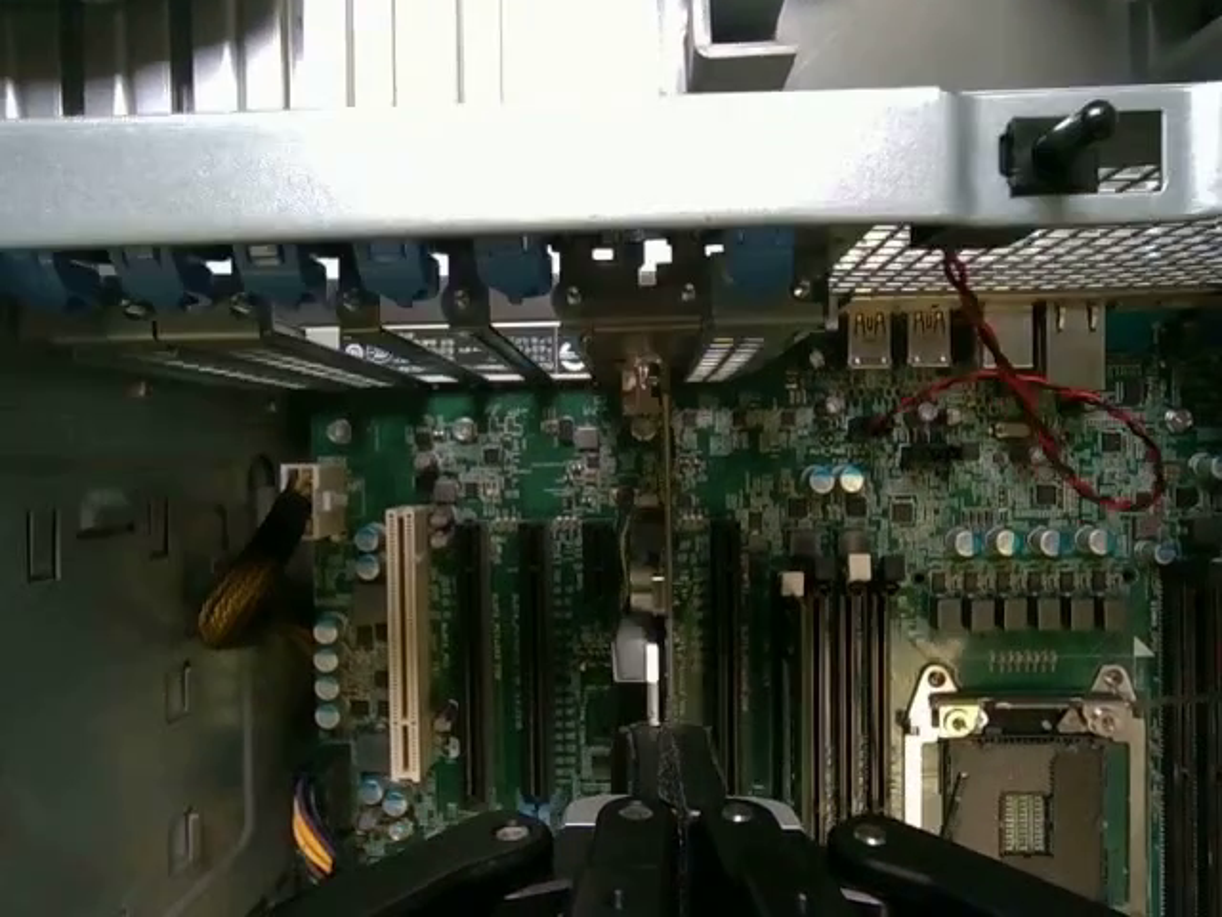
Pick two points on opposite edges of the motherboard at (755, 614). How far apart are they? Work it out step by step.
Physical size ~ 28.1 cm
Opposite edges: (317, 614), (1192, 614)
Size in the image = 1192 - 317 = 875 px
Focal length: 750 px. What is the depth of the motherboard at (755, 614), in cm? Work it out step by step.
Distance from the camera = focal length * physical size / size in the image = 750 * 28.1 / 875 = 24.1 cm
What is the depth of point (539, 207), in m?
0.09
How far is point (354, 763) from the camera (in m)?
0.25
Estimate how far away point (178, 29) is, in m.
0.27
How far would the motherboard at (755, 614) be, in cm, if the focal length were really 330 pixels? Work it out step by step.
Distance from the camera = focal length * physical size / size in the image = 330 * 28.1 / 875 = 10.6 cm
